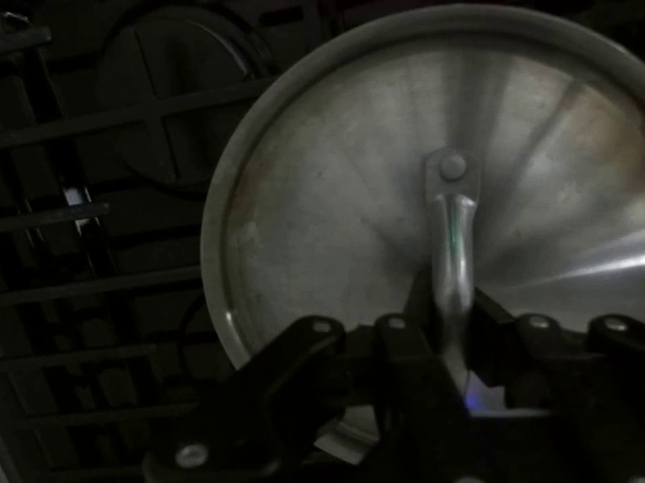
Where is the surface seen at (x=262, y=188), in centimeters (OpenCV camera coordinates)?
(-2.4, -2.1, 19.7)

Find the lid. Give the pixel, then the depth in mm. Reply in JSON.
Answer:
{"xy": [333, 200], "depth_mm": 193}

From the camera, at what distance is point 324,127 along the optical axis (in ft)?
0.622

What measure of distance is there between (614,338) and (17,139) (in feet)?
1.090

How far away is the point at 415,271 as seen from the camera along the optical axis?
18.5cm

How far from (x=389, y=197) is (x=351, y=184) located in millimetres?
15

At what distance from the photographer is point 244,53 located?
308 mm

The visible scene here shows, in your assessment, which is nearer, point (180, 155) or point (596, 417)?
point (596, 417)

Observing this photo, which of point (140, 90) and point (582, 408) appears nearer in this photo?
point (582, 408)

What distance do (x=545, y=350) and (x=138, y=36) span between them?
27.1 cm

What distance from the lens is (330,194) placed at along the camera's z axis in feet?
0.633

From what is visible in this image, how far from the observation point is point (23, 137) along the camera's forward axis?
0.309 metres

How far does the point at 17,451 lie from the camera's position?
390mm

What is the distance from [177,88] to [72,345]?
0.662 feet

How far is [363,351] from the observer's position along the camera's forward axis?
120 mm

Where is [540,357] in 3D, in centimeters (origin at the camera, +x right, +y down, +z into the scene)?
(4.7, 2.5, 10.4)

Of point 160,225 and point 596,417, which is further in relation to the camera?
point 160,225

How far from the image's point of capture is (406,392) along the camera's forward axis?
0.092 metres
